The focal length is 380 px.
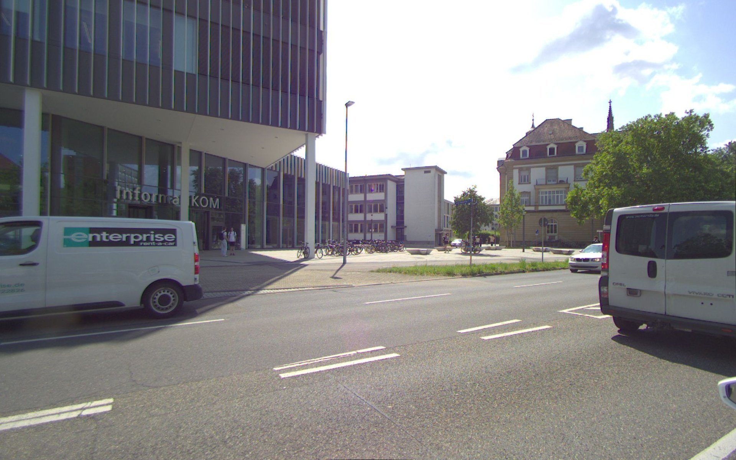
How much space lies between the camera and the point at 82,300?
257 inches

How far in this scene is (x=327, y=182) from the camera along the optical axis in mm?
49017

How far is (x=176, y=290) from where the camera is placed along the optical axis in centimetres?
733

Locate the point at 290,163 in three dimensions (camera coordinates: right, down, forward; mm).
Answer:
(-8844, -7369, 41635)

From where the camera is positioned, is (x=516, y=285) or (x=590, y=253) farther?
(x=516, y=285)

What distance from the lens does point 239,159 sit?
35.0 meters

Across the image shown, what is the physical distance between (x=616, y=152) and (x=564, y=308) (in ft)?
150

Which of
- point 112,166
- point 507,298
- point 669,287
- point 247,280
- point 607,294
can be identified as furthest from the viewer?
point 112,166

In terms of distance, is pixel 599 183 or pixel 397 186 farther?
pixel 397 186

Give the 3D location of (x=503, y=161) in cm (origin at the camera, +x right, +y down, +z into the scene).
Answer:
(2416, -1244, 6885)

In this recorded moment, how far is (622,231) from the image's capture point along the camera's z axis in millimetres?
5965

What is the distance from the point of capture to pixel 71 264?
21.2 ft

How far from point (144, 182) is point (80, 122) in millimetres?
4962

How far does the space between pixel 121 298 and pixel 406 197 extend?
58.8m

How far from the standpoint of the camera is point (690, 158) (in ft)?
144

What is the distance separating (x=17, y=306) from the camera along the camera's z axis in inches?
239

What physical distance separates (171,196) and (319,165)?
2072 cm

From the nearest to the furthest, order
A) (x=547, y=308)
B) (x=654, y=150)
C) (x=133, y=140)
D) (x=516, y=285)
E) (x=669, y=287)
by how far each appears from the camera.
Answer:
(x=669, y=287) → (x=547, y=308) → (x=516, y=285) → (x=133, y=140) → (x=654, y=150)

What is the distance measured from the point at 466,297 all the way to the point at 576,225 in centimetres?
6067

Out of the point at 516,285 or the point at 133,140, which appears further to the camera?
the point at 133,140

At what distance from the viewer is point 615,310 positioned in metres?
5.31

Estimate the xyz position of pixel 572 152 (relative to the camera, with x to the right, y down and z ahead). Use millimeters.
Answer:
(34211, -13114, 64078)

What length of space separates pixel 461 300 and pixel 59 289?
25.1 feet
